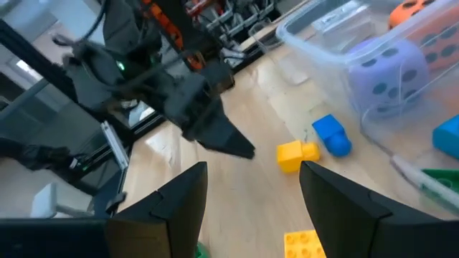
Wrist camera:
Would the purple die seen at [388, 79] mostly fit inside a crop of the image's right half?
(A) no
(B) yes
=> B
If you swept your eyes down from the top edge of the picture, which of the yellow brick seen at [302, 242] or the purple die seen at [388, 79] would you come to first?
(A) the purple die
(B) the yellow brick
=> A
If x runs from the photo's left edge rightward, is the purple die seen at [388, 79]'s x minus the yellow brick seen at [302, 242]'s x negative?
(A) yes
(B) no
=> B
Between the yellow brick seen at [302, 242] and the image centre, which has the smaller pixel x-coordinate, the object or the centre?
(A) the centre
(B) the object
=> A
